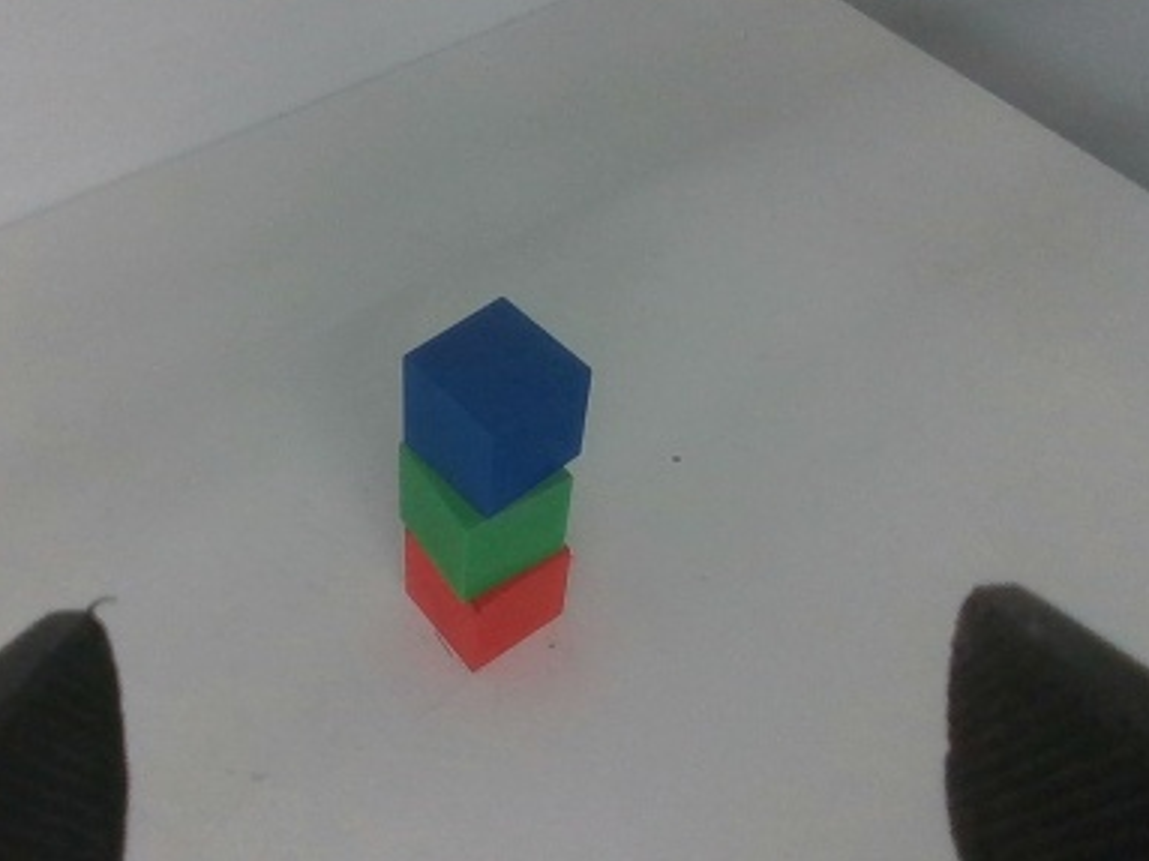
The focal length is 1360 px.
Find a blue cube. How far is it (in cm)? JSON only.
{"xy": [493, 379], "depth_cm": 48.2}
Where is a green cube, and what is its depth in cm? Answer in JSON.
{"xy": [484, 547], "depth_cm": 52.2}
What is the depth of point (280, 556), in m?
0.622
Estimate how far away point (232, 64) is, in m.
0.797
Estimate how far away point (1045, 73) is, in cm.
99.8
